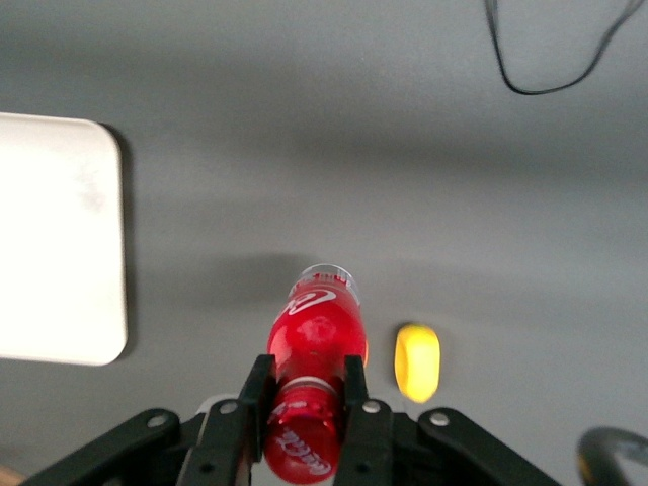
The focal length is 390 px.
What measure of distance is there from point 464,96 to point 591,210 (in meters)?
0.180

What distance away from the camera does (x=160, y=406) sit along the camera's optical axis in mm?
461

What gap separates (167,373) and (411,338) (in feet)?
0.926

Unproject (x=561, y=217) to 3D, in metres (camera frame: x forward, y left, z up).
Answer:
(0.405, -0.243, 0.027)

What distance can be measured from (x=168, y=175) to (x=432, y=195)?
274 millimetres

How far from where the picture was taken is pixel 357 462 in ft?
0.257

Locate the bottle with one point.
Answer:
[316, 339]

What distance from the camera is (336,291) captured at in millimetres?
213

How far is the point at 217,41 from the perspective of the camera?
0.375 meters

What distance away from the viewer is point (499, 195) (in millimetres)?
401

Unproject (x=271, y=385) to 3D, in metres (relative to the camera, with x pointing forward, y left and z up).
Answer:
(0.139, 0.020, -0.051)

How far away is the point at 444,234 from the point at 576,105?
0.178 metres

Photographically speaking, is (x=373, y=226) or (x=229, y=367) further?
(x=229, y=367)

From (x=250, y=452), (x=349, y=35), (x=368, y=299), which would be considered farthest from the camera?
(x=368, y=299)

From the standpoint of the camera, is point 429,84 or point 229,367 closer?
point 429,84

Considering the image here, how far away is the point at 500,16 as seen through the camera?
1.199ft

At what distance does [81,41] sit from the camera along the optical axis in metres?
0.377

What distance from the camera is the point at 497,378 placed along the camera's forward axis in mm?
445
